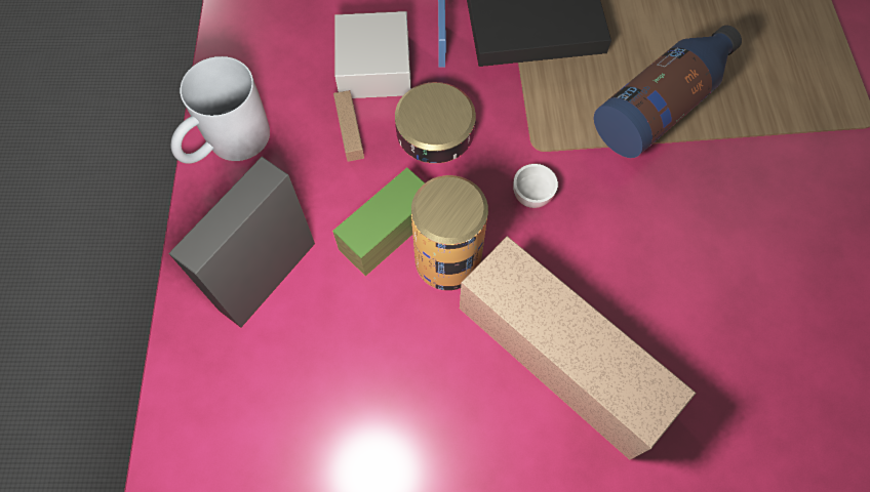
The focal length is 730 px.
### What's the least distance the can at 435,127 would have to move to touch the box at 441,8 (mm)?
43 mm.

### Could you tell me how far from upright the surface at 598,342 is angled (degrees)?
90°.

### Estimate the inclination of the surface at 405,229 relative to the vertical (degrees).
0°.

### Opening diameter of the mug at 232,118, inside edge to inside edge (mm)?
69 mm.

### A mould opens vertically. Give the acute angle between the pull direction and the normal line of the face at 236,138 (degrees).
89°.

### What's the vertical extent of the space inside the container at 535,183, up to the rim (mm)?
15 mm.

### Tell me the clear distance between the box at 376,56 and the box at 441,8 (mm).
33 mm.

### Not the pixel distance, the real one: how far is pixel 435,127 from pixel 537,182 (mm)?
121 mm.

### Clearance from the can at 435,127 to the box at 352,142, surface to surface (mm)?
39 mm.

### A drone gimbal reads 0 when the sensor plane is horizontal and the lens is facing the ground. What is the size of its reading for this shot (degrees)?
24°.

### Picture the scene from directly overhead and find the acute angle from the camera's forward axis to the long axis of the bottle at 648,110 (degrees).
49°.

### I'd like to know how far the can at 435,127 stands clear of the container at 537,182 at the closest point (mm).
62 mm.

